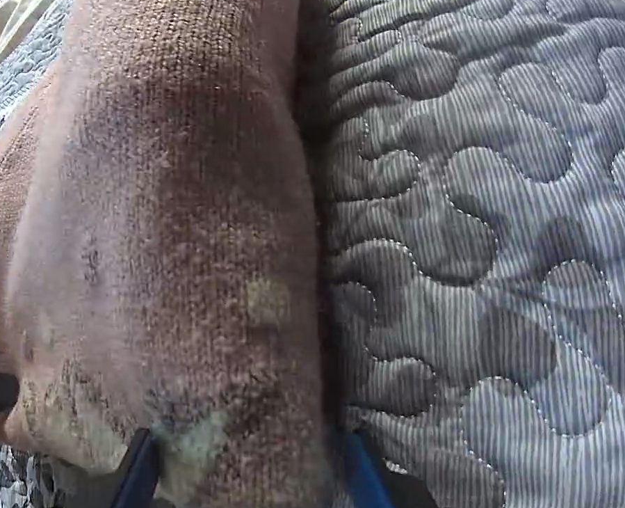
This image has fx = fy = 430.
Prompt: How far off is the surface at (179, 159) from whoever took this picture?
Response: 9.6 cm

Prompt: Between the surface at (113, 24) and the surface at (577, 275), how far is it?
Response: 14.5 cm

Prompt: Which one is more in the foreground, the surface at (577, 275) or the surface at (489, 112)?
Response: The surface at (577, 275)

